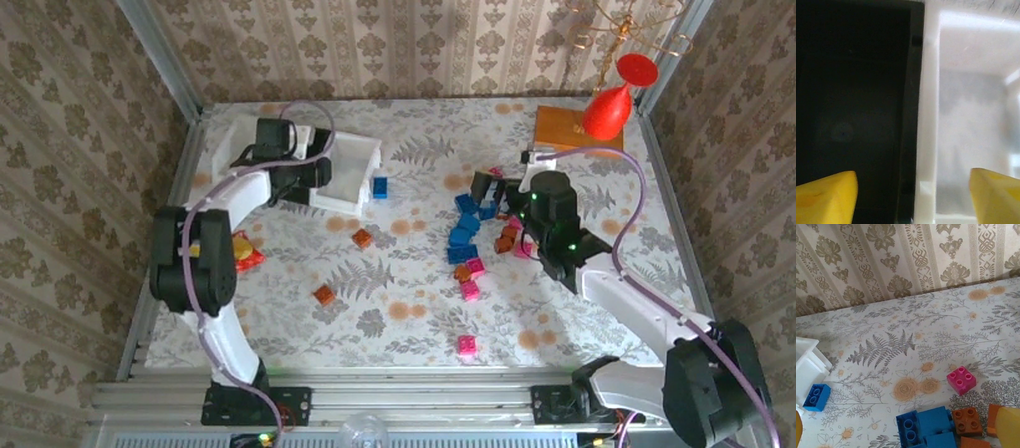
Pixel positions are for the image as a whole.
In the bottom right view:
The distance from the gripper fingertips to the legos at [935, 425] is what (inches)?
7.0
